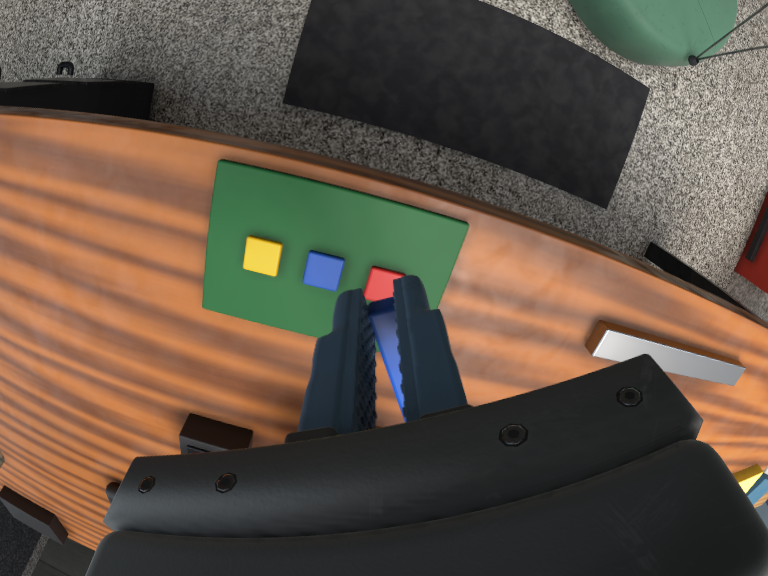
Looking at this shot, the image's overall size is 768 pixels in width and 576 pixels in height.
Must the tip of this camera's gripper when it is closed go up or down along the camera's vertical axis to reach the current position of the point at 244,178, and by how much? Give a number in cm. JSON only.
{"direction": "up", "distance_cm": 8.0}

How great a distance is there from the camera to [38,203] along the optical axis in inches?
9.70

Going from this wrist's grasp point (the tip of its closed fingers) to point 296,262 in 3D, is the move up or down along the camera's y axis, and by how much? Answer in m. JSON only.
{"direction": "up", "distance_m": 0.025}

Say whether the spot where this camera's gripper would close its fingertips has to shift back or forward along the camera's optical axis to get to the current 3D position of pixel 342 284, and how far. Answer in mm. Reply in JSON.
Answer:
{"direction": "forward", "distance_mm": 129}

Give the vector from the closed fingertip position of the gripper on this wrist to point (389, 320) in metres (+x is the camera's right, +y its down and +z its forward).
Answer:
(0.002, 0.005, -0.008)

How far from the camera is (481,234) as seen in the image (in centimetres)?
27.5

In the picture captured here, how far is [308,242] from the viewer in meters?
0.27

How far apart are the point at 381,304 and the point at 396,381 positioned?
3.6 centimetres

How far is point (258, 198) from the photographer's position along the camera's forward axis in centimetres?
25.1

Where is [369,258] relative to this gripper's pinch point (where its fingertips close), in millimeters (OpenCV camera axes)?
(-10, -27, 121)

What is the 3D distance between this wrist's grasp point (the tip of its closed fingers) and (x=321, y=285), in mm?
131

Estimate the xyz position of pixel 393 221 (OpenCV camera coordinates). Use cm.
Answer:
(0.6, -4.5, 26.2)

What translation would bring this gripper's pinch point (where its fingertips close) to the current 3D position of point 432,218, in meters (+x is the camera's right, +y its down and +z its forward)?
(0.033, -0.054, 0.109)

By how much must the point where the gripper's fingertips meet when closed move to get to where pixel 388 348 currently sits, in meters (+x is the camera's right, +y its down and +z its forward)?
(0.002, 0.017, -0.002)

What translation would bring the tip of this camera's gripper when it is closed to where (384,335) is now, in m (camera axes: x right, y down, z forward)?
(0.000, 0.011, -0.005)

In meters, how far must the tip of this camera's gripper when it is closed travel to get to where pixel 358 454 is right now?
0.09

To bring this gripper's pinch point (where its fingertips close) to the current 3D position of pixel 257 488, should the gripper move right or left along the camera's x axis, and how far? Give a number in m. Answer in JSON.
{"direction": "left", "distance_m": 0.021}

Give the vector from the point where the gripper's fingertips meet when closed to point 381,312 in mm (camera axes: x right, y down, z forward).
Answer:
(-1, 2, -9)
